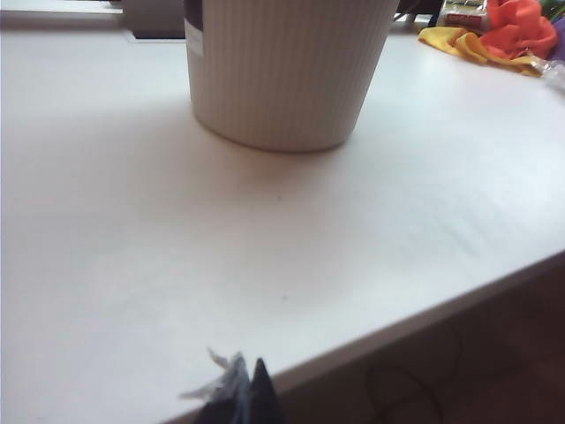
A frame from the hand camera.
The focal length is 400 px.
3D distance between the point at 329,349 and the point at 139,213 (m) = 0.174
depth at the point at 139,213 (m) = 0.307
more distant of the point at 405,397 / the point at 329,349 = point at 405,397
